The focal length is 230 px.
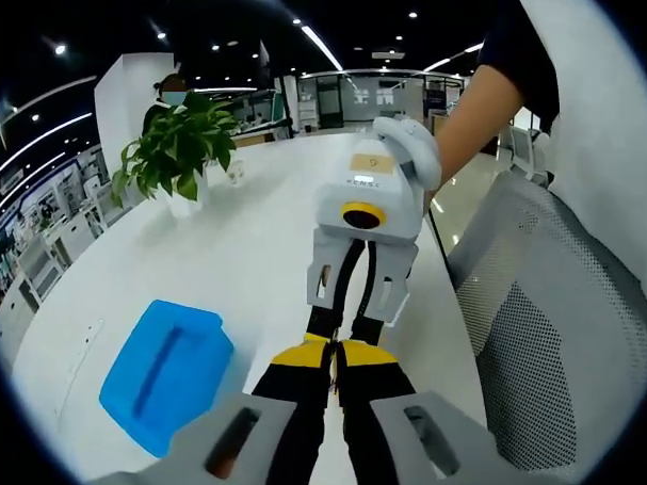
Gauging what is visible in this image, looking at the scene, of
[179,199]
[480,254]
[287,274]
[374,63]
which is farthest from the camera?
[374,63]

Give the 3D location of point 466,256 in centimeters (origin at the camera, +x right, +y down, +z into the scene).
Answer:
(20.4, 2.1, 27.6)

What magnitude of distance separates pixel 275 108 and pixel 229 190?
1.362m

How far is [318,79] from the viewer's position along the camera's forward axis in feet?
15.616

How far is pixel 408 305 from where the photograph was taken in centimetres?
25.0

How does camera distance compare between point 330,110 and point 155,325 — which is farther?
point 330,110

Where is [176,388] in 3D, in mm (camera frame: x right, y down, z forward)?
(-167, 164, 172)

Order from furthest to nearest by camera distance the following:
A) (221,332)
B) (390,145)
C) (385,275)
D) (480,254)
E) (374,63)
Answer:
(374,63), (480,254), (221,332), (385,275), (390,145)

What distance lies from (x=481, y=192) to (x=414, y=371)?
10.744 ft

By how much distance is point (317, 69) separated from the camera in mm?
4493

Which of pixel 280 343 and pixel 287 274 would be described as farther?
pixel 287 274

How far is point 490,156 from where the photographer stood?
406.4 cm

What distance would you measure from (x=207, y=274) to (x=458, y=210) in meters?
2.564

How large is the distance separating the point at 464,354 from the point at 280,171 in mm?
794

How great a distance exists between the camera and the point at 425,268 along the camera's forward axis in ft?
0.977

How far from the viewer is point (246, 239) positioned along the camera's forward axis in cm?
42.0

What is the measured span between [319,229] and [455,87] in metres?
6.795

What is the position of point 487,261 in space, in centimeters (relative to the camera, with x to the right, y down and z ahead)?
(21.7, 2.6, 24.0)

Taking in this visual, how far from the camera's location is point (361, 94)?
4.886 m

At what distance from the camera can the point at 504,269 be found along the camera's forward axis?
0.208 meters

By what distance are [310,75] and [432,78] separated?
3242 mm

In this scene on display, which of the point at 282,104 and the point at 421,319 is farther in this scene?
the point at 282,104

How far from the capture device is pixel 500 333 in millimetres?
183
